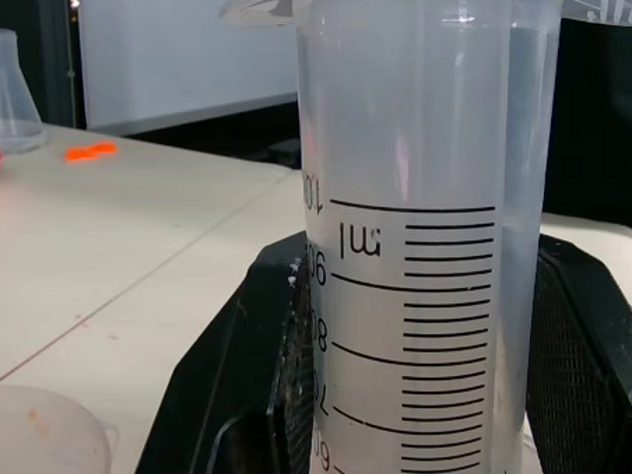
<question>The spot at pixel (429, 333) vs the spot at pixel (52, 37), which is nearer the lens? Answer in a sentence.</question>
<answer>It looks like the spot at pixel (429, 333) is nearer.</answer>
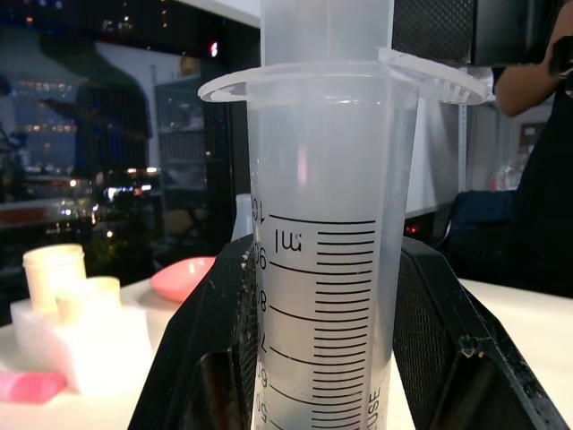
<question>The spot at pixel (79, 116) vs the syringe at (322, 270), which is nearer the lens? Answer in a sentence.</question>
<answer>It looks like the syringe at (322, 270) is nearer.</answer>
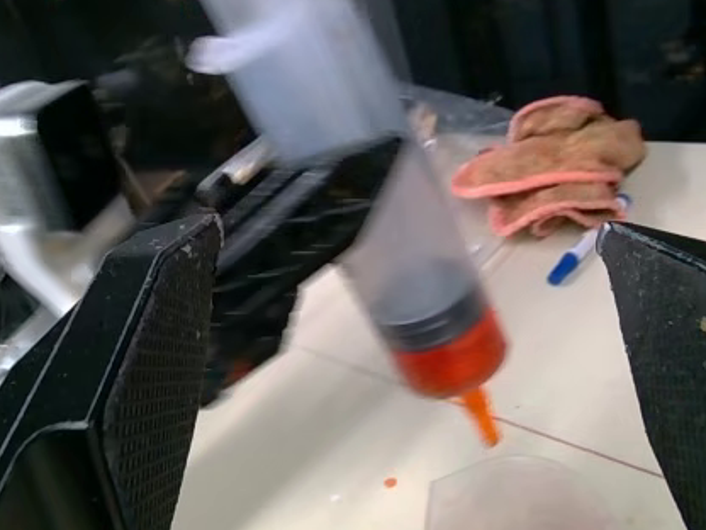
<question>The pinkish cloth at (554, 169) vs the barrel at (442, 350), which is nearer the lens? Answer in a sentence.</question>
<answer>It looks like the barrel is nearer.</answer>
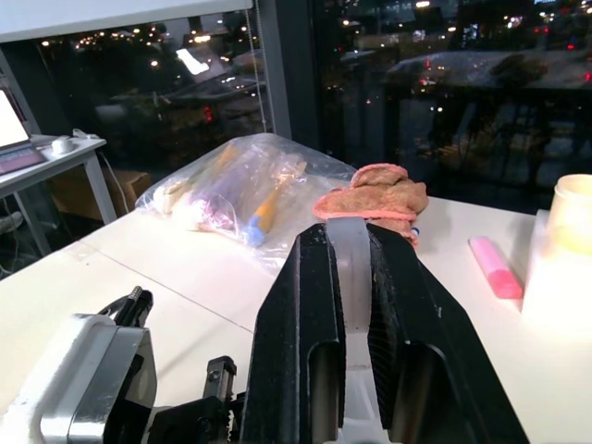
<question>The pink marker at (498, 267) vs the pale plunger at (351, 253), which is nearer the lens? Answer in a sentence.</question>
<answer>It looks like the pale plunger is nearer.</answer>
